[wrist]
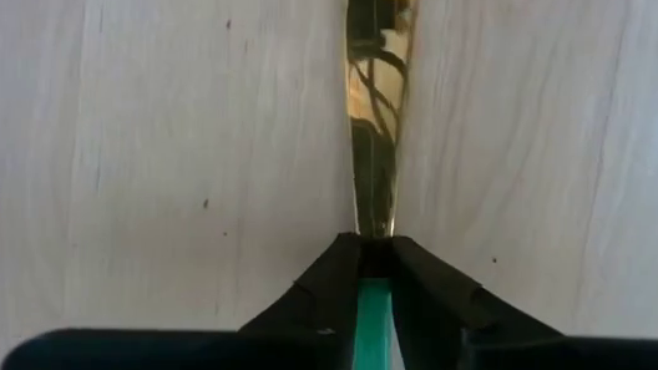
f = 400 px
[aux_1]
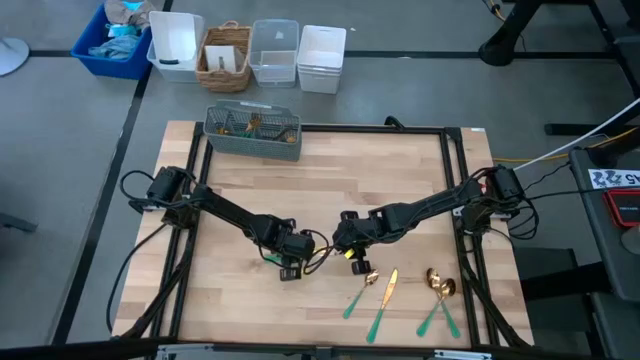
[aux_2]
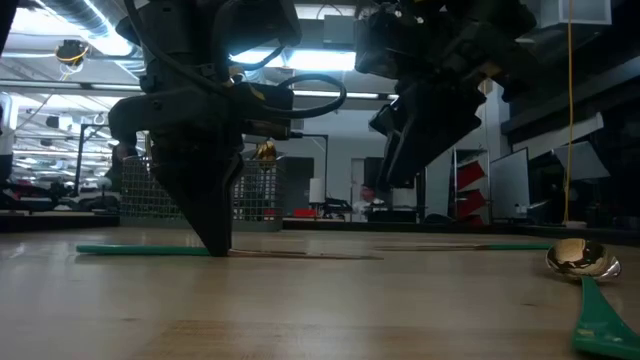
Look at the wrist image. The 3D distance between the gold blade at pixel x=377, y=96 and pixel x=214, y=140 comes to 3.8 centimetres.
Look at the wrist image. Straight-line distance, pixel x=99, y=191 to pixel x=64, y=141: 1.4 centimetres.
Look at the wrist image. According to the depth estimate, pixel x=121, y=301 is 9.5 centimetres from the camera.
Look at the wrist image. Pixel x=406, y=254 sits 9.1 centimetres from the camera.
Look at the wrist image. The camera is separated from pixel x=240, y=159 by 9.4 centimetres.
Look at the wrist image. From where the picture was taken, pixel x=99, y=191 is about 9.3 centimetres away.
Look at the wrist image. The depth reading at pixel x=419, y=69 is 9.3 centimetres.
